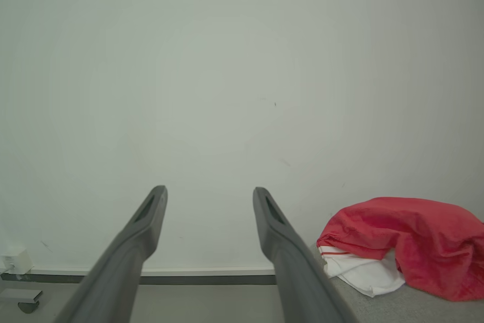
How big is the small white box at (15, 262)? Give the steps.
Physical size ~ 9.5 cm
Edge pixels: (5, 267), (29, 257)
Size in the image = sqrt((29 - 5)**2 + (267 - 257)**2) = 26 px
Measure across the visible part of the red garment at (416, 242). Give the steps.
Physical size ~ 11.1 cm
Edge pixels: (404, 278), (431, 201)
Size in the image = sqrt((431 - 404)**2 + (278 - 201)**2) = 82 px
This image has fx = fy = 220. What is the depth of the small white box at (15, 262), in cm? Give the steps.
Depth = focal length * physical size / size in the image = 220 * 9.5 / 26 = 80.4 cm
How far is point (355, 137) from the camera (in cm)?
57.4
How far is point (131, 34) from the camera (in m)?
0.56
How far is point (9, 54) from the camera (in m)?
0.62
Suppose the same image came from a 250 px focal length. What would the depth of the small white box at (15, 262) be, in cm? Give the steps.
Depth = focal length * physical size / size in the image = 250 * 9.5 / 26 = 91.3 cm
